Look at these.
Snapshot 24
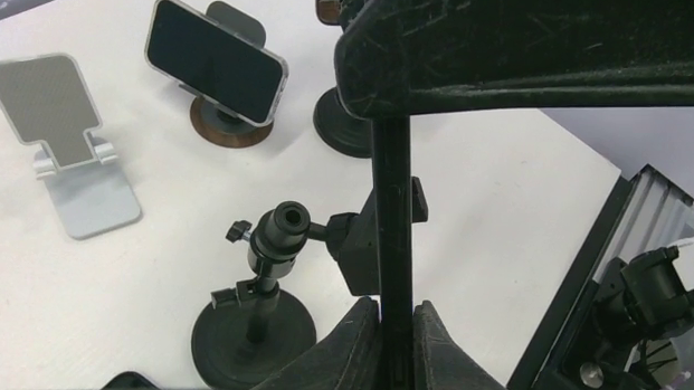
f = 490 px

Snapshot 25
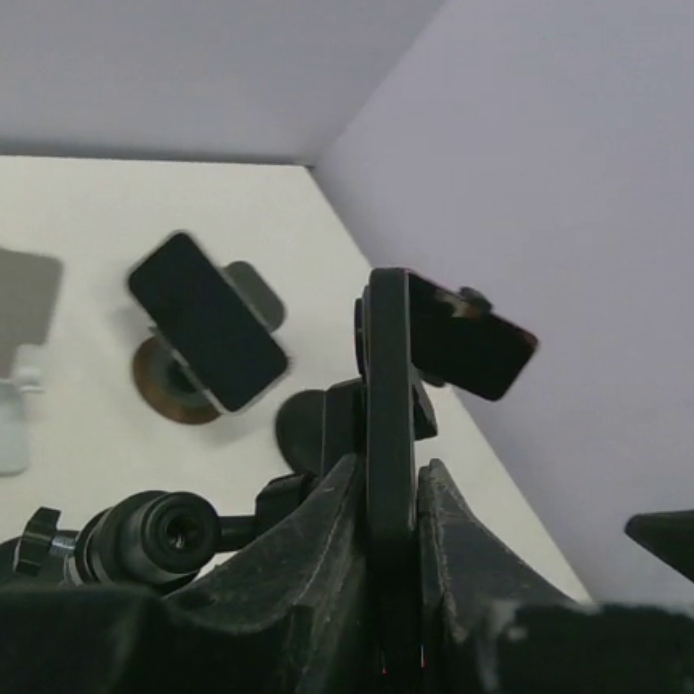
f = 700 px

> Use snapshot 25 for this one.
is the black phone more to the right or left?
Left.
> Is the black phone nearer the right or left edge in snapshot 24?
Left.
